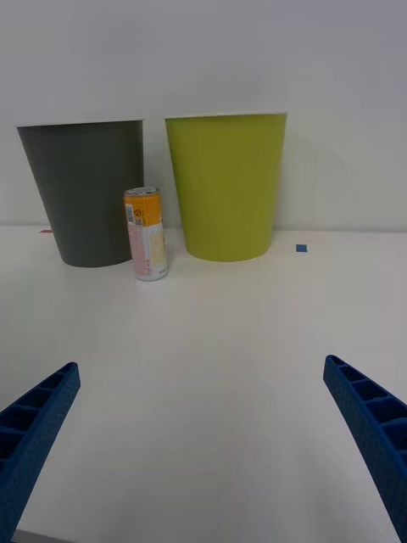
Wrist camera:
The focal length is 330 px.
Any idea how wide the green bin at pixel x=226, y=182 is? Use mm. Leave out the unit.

170

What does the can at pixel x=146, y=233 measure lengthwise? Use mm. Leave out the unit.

138

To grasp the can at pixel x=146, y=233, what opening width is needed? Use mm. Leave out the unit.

49

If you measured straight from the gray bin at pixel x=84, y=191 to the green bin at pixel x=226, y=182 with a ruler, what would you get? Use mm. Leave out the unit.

218

